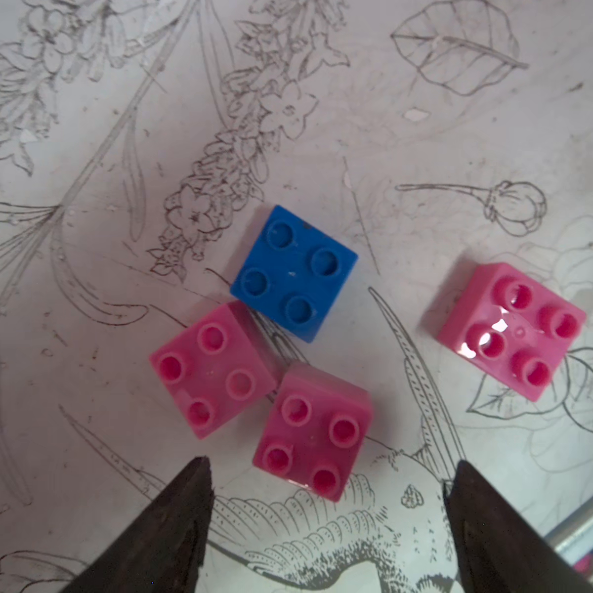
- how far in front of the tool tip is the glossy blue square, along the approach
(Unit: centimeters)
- 3.7 cm
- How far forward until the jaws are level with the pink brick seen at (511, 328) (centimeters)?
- 2.8 cm
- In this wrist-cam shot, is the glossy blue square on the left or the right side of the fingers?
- left
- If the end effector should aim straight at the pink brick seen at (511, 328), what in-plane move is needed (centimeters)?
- right: 5.7 cm; up: 3.0 cm
